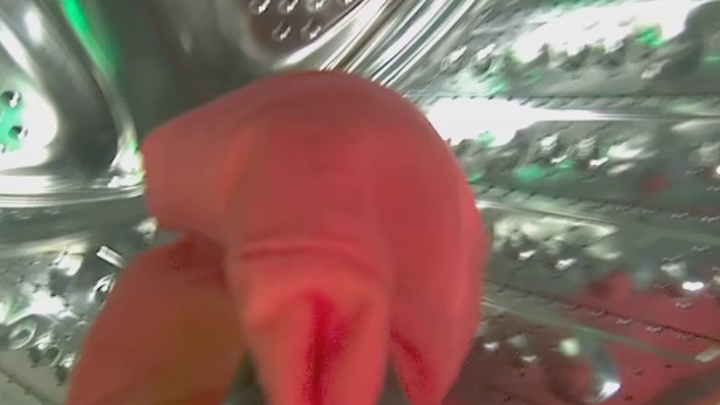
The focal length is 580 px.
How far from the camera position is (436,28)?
343 mm

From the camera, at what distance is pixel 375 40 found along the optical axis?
1.136 feet

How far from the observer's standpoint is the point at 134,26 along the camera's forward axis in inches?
11.72

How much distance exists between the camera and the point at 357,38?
347mm

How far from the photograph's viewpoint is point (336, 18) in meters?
0.341

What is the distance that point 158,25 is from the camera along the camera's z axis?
0.302 metres

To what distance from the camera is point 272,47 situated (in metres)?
0.339

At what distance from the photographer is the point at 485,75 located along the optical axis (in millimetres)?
323
